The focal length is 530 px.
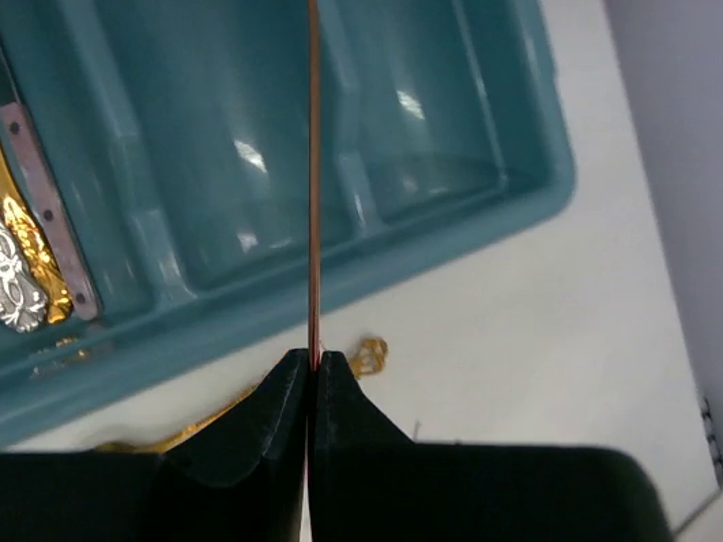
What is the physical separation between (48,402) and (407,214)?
238mm

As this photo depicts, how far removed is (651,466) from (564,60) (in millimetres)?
392

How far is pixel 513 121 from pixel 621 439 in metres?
0.330

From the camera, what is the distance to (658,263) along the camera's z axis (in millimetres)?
536

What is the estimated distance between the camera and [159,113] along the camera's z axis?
0.987 feet

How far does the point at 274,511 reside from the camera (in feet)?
0.191

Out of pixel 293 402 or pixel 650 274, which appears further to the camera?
pixel 650 274

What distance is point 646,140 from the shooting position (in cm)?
55.9

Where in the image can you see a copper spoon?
(312, 169)

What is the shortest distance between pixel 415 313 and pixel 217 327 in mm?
193

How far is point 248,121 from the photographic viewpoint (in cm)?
32.3

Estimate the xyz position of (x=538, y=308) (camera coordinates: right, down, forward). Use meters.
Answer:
(0.149, 0.032, 0.456)

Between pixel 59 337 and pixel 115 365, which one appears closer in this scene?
pixel 115 365

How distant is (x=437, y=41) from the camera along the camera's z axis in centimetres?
37.1

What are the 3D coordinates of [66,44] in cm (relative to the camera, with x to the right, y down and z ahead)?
(-13.0, -10.0, 23.1)

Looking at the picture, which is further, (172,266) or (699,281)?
(699,281)

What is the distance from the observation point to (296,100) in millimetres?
324

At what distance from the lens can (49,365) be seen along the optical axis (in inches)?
8.58
